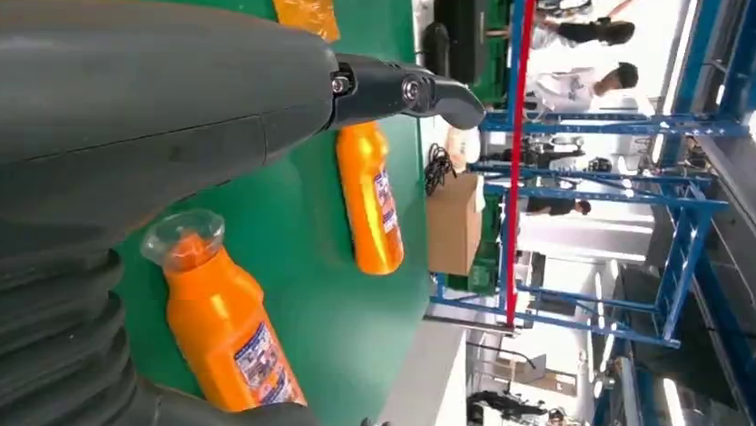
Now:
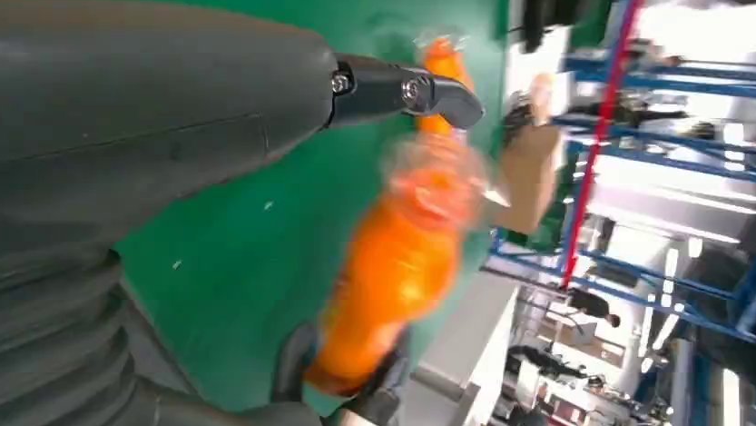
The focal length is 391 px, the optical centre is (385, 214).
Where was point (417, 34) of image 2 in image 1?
hidden
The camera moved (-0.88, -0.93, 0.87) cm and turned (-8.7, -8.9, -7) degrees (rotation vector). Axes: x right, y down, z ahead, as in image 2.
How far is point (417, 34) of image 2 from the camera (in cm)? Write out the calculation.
Same point in image 1: hidden, so can't triangulate
Estimated depth ~ 50.6 cm
